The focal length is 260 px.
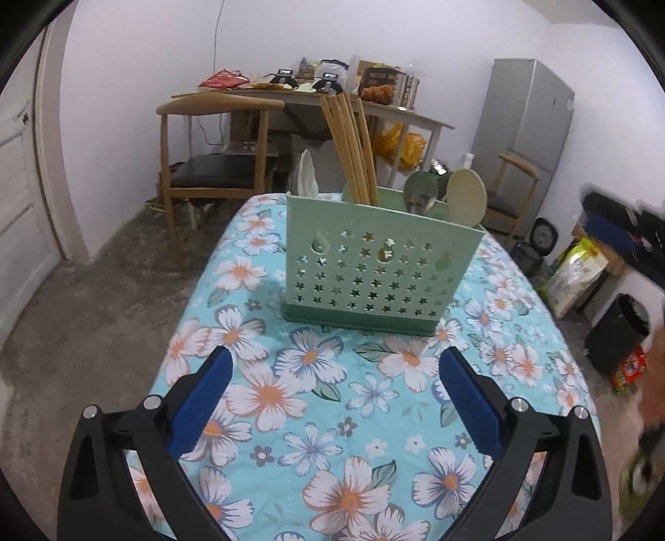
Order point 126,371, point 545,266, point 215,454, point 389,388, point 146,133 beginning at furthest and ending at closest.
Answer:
point 545,266, point 146,133, point 126,371, point 389,388, point 215,454

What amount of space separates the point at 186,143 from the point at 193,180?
1.249 ft

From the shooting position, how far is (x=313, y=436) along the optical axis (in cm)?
18.4

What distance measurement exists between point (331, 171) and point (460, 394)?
151.9cm

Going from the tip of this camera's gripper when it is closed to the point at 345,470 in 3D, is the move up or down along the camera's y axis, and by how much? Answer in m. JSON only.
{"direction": "down", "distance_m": 0.117}

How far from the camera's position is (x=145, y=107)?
3.277 feet

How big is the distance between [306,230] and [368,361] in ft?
0.462

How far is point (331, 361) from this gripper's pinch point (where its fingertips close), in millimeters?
122

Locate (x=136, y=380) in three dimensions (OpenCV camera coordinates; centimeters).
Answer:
(-62.0, 31.5, 58.5)

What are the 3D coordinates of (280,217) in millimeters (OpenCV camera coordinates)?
(-90, -109, 428)

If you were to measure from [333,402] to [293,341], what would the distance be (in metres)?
0.076

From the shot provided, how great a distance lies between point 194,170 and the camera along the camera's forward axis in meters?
0.805

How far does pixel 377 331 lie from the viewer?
0.926 feet

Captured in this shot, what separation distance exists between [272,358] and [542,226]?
2034 mm

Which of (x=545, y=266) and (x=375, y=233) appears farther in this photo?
(x=545, y=266)

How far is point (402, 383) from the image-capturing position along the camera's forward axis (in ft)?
0.763

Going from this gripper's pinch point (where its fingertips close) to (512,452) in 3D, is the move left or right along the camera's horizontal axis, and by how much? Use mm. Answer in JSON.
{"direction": "right", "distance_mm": 49}

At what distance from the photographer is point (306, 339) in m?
0.261

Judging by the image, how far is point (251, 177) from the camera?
0.797 m

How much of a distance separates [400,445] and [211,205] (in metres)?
1.488

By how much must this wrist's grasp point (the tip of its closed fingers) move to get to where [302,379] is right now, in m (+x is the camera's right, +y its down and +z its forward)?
(-0.027, 0.056, 0.093)

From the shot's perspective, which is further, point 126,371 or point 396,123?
point 396,123

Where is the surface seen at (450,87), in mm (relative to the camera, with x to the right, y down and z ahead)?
(1059, -1732, 1621)

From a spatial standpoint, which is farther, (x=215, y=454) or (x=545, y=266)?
(x=545, y=266)

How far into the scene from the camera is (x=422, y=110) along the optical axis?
1.807 m

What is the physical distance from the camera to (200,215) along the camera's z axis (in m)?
1.198

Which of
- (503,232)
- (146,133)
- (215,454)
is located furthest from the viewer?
(503,232)
